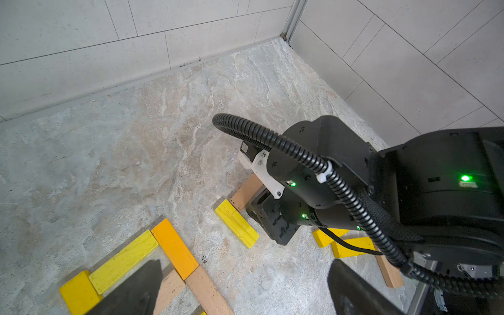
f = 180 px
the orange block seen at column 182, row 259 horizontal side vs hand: left
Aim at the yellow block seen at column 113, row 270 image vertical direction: down
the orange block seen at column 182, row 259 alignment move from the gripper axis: left 9.5 cm; down 15.7 cm
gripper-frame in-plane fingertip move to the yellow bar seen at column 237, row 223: left 1.4 cm; down 14.5 cm
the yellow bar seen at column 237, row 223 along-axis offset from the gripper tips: 17.7 cm
